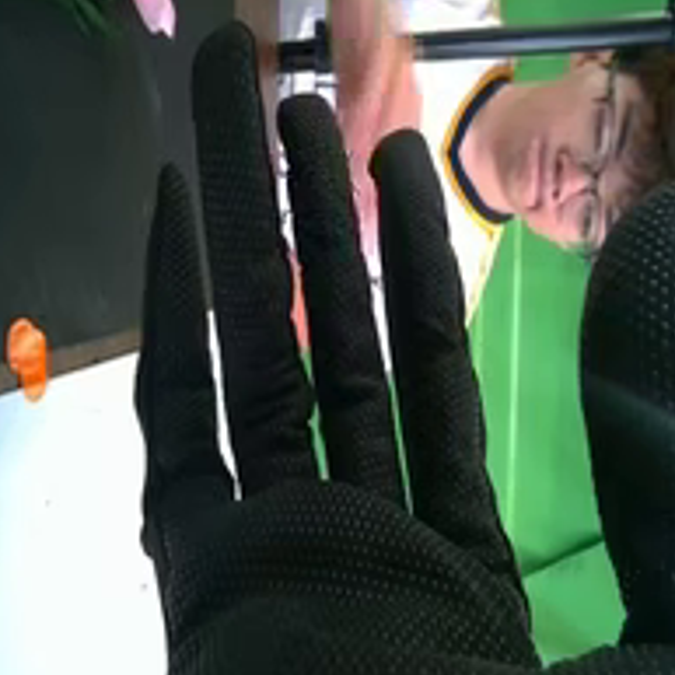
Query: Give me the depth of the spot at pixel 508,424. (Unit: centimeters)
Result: Close to 134.5cm.
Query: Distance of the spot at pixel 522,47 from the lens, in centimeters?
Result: Its depth is about 46.4cm.
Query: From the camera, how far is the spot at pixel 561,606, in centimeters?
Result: About 134.9cm.
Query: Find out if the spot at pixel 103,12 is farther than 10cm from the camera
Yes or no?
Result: Yes
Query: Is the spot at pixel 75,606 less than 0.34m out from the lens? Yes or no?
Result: Yes
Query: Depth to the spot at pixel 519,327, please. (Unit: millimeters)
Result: Roughly 1331mm.
